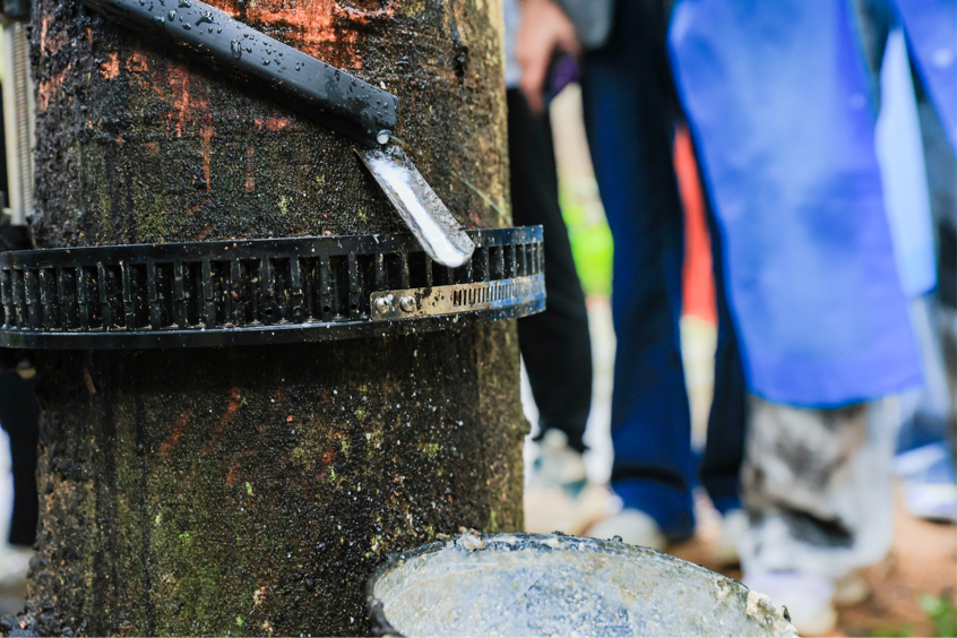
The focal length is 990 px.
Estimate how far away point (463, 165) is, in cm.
99.4
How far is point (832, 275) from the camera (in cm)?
151.8
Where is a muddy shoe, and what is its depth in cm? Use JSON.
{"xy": [630, 529], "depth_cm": 174.5}
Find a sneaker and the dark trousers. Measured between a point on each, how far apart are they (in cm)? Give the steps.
Sneaker: at (561, 490), depth ≈ 185.3 cm
Dark trousers: at (562, 286), depth ≈ 184.3 cm
Offset in the image plane ≈ 38.1 cm
Depth offset = 185.3 - 184.3 = 1.0 cm
Total distance = √(offset in the image plane² + depth offset²) = √(38.1² + 1.0²) = 38.1 cm
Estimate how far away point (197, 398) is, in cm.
92.2
